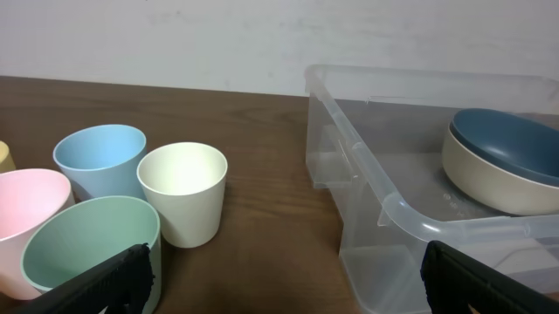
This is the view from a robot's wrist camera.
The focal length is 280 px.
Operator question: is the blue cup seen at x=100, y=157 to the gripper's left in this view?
Yes.

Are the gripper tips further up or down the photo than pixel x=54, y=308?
Up.

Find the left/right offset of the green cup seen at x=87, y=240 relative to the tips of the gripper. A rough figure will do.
Left 15 centimetres.

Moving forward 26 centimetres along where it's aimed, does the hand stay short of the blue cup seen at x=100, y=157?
No.

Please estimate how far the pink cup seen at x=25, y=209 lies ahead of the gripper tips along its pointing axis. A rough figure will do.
About 13 centimetres.

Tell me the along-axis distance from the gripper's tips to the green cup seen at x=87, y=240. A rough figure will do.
About 10 centimetres.

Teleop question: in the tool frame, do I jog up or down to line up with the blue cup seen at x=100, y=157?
Down.

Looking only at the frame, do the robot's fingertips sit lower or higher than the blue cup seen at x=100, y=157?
Lower.

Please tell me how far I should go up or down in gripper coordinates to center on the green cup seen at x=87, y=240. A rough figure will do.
Down 8 centimetres.

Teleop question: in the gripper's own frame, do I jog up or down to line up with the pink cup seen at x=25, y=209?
Down.

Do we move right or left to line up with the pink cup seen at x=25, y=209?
Left.

